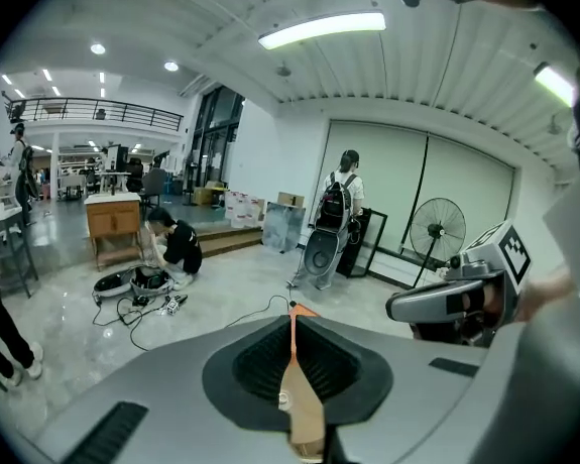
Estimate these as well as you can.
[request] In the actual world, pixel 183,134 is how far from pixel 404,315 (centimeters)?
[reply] 838.0 cm
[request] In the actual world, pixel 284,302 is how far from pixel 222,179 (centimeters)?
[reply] 445.9 cm
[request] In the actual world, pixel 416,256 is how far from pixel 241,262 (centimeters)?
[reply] 276.3 cm
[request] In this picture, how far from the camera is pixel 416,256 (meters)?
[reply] 2.096 m
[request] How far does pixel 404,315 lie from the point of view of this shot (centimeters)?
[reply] 12.7 cm
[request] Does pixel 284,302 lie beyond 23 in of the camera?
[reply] Yes
